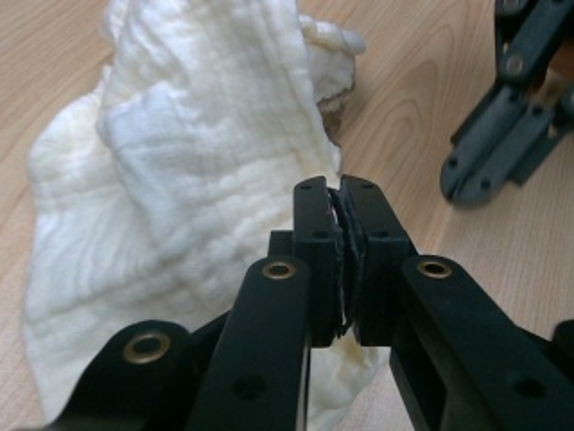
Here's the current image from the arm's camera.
camera distance the surface at (8, 205) minus the surface at (208, 266) (mm): 30
camera distance the surface at (33, 128) minus the surface at (223, 286) (mm): 45
camera distance the surface at (20, 304) minus the surface at (347, 356) (mm): 29
3D distance between the surface at (33, 128) and the surface at (497, 126) (mm): 178
